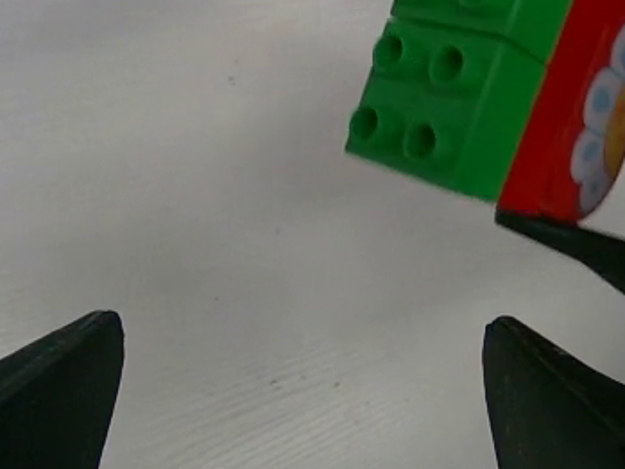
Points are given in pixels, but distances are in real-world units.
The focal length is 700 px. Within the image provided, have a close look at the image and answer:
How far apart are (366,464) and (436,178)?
0.263 m

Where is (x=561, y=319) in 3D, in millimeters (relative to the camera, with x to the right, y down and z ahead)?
(149, 51, 415)

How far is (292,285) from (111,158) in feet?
0.327

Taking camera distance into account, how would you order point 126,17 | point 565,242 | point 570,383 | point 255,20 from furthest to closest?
point 255,20, point 126,17, point 565,242, point 570,383

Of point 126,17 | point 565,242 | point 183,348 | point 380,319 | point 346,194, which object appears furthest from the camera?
point 380,319

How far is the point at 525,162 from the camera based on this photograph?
15.4 cm

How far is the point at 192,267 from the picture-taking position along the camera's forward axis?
0.293 m

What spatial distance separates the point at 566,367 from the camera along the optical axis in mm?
110

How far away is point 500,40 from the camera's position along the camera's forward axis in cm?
13.6

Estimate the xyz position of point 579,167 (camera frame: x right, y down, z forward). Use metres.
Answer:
(0.066, -0.017, 0.172)

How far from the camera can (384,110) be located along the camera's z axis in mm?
147

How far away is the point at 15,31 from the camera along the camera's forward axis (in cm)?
23.9

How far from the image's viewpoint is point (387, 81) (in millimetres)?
149

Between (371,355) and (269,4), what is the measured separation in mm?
174

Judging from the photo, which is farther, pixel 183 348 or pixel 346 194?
pixel 346 194

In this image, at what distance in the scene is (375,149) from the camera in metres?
0.149

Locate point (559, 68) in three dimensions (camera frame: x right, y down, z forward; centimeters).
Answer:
(5.3, -3.6, 15.1)

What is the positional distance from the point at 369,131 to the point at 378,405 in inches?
9.40

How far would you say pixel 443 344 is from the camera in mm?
373

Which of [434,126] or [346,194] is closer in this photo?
[434,126]

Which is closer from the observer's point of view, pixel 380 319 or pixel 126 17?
pixel 126 17

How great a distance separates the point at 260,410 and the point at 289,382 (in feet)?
0.062

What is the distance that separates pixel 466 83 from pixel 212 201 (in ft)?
0.555
